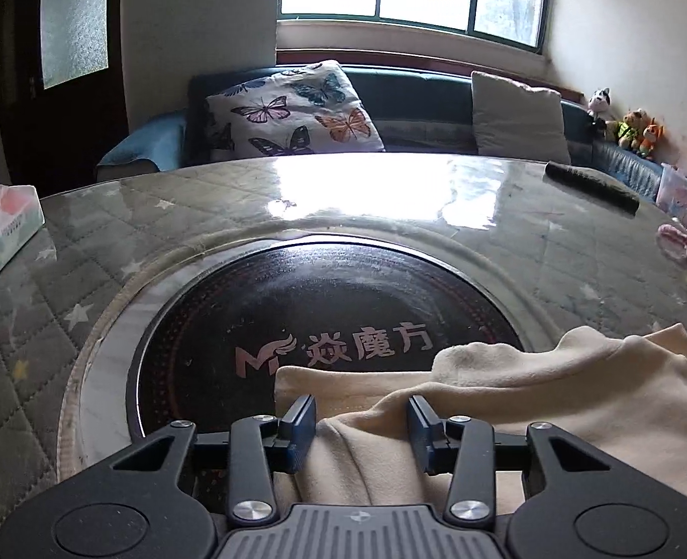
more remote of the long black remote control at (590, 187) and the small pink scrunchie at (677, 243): The long black remote control.
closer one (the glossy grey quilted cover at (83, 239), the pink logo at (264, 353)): The pink logo.
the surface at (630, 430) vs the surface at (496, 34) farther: The surface at (496, 34).
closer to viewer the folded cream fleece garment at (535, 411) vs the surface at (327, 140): The folded cream fleece garment at (535, 411).
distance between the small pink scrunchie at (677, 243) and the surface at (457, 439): 51.6 cm.
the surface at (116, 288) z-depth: 24.4 cm.
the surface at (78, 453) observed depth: 13.8 cm.
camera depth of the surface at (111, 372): 18.4 cm.
